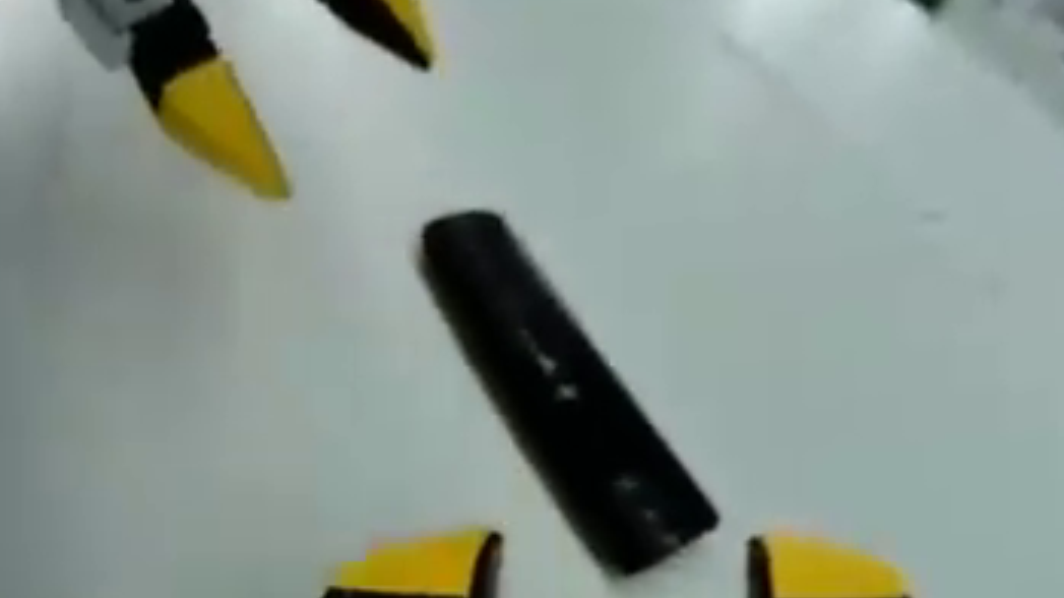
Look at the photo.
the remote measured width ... 3.8cm
